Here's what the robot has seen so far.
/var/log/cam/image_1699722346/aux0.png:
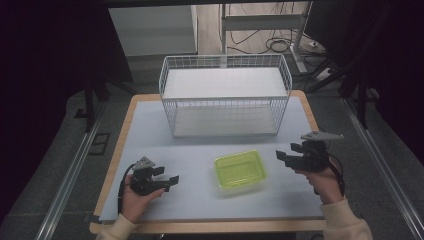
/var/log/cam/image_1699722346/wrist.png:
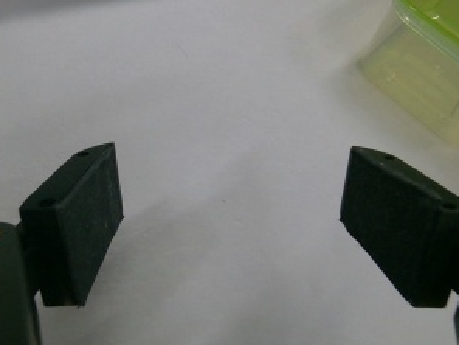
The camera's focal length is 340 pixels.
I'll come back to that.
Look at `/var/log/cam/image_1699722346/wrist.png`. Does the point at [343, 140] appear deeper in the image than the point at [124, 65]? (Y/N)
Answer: Y
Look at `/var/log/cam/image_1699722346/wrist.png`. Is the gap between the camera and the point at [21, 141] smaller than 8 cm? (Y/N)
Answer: N
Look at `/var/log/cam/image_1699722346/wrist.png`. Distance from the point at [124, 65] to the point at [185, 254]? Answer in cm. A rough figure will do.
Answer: 10 cm
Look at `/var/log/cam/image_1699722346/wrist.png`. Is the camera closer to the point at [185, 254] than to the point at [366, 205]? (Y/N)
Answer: N
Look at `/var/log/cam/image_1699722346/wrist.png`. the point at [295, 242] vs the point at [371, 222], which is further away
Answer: The point at [295, 242]
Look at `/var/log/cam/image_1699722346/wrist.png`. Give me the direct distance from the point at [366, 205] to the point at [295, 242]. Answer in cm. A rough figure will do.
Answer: 5 cm
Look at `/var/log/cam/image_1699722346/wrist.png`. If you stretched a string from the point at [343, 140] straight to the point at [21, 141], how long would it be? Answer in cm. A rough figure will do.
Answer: 16 cm
